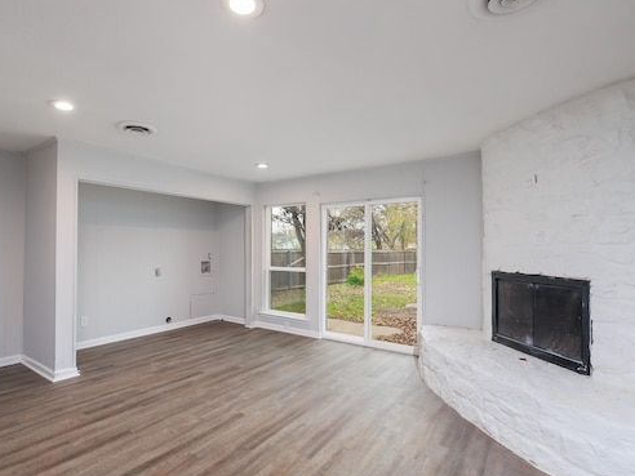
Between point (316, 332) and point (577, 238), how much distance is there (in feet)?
11.2

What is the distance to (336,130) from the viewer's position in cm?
330

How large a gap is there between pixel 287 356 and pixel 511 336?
8.06 ft

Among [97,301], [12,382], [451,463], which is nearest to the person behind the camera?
[451,463]

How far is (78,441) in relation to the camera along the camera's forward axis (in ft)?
7.07

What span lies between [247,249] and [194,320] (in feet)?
5.28

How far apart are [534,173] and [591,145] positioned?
18.5 inches

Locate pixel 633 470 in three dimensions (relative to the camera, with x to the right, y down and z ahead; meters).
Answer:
(1.72, 1.29, 2.01)

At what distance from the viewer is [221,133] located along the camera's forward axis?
10.7ft

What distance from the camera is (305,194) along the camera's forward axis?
5.37 m

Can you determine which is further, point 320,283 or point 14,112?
point 320,283

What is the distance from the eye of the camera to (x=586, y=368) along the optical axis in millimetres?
2644

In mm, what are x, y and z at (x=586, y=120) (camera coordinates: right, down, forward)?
(1966, -864, 2752)

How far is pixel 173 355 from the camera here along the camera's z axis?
4051mm

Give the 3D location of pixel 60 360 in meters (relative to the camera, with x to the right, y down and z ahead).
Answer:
(-2.71, 1.29, 3.16)

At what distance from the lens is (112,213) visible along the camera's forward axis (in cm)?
460

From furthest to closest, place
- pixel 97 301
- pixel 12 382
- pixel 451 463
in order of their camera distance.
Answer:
1. pixel 97 301
2. pixel 12 382
3. pixel 451 463

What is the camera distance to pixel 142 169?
3.97 m

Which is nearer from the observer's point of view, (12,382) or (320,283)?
(12,382)

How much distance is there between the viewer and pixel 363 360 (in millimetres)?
4174

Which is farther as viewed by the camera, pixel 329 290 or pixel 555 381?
pixel 329 290

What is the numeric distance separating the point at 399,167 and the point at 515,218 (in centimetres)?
170

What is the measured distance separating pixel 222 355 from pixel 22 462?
7.67 feet
